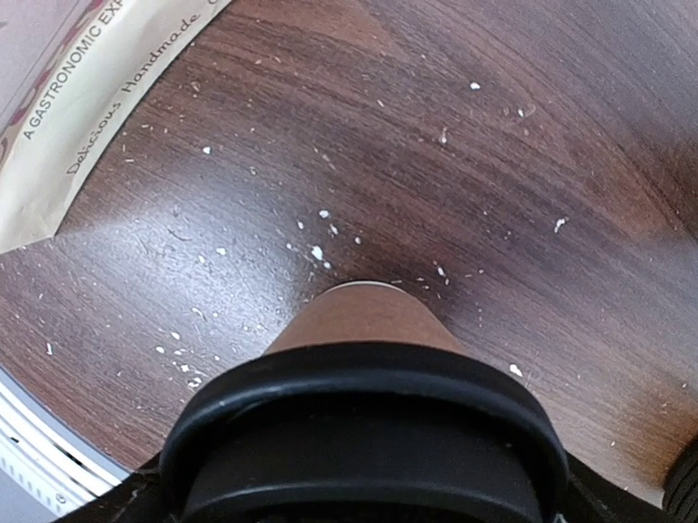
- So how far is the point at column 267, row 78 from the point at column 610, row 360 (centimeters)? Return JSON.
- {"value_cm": 20.6}
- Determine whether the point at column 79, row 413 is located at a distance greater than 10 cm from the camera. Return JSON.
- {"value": true}
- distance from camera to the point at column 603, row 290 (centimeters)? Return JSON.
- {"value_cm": 14.5}
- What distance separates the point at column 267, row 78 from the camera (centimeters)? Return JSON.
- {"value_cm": 13.1}
